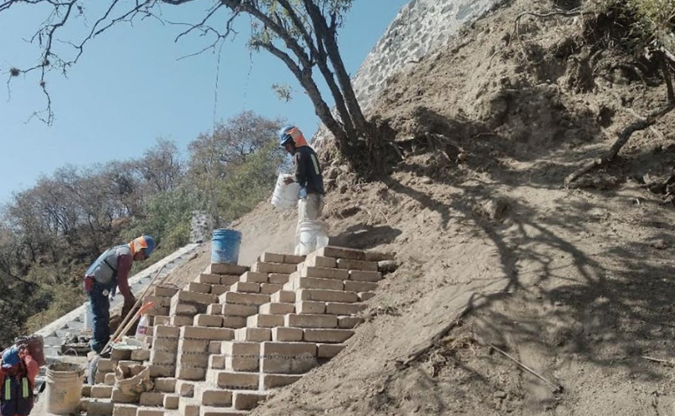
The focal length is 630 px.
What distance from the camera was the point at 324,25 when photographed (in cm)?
842

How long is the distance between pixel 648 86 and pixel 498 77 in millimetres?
1733

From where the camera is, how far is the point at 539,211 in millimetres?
5740

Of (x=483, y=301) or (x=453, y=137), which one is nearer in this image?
(x=483, y=301)

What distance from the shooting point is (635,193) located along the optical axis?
5585 mm

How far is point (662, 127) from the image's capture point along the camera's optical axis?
660 cm

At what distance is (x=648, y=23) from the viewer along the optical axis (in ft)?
22.5

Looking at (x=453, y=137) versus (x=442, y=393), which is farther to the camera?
(x=453, y=137)

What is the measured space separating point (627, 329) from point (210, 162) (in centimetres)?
2392

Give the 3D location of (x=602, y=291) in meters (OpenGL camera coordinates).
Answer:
(1.80, -0.56, -4.33)

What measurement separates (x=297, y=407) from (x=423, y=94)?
20.2ft

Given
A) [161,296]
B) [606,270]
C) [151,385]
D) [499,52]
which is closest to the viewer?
[606,270]

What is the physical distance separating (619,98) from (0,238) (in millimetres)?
26195

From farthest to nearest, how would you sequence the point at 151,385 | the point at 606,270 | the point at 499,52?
1. the point at 499,52
2. the point at 151,385
3. the point at 606,270

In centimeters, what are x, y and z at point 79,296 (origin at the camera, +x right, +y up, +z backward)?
(-854, -291, -2069)

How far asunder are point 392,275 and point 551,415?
2.50 metres

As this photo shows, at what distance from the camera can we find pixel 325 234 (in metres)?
6.97

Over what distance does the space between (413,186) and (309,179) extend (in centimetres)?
132

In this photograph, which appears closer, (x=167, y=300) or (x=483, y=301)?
(x=483, y=301)

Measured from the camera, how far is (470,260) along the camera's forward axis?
5422mm

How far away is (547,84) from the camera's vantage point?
7853mm

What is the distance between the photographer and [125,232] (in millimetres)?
26805

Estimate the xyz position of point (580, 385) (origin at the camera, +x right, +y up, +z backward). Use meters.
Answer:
(1.39, -1.01, -3.66)
